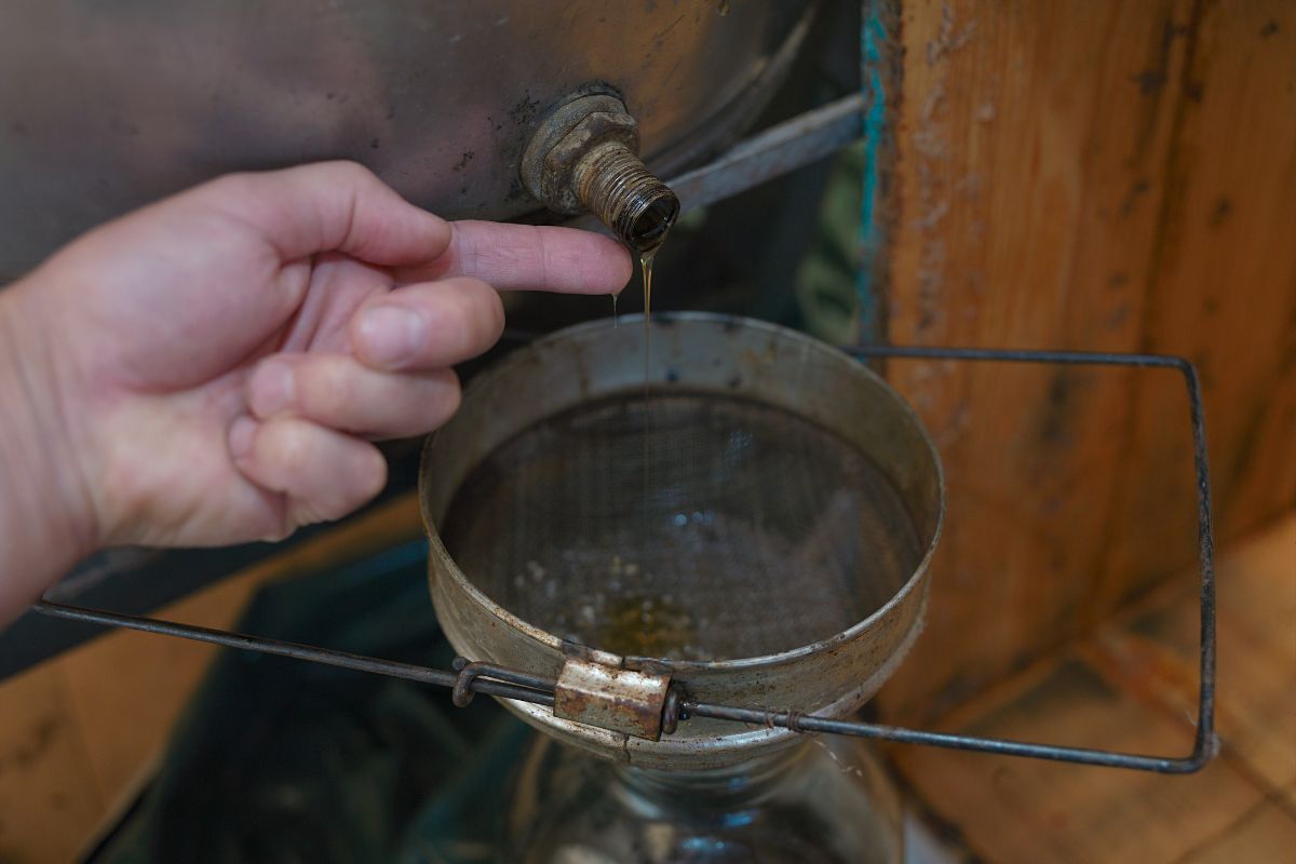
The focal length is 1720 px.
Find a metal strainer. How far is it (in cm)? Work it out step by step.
Position in the image: (685, 524)
Endpoints: (420, 496), (933, 547)
Size in pixels = sqrt((933 - 420)^2 + (547 - 496)^2) = 516 px
True size: about 18.9 cm
Depth = focal length * true size / size in pixels = 1720 * 18.9 / 516 = 63.0 cm
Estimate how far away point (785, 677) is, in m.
0.48
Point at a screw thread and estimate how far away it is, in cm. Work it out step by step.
Position in the image: (624, 196)
Endpoints: (585, 154), (665, 238)
Size in pixels = sqrt((665 - 585)^2 + (238 - 154)^2) = 116 px
True size: about 3.4 cm
Depth = focal length * true size / size in pixels = 1720 * 3.4 / 116 = 50.4 cm
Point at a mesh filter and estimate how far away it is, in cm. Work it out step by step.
Position in the image: (680, 528)
Endpoints: (447, 517), (918, 540)
Size in pixels = sqrt((918 - 447)^2 + (540 - 517)^2) = 472 px
True size: about 17.8 cm
Depth = focal length * true size / size in pixels = 1720 * 17.8 / 472 = 64.9 cm
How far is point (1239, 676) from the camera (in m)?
0.85
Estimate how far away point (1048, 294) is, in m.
0.70
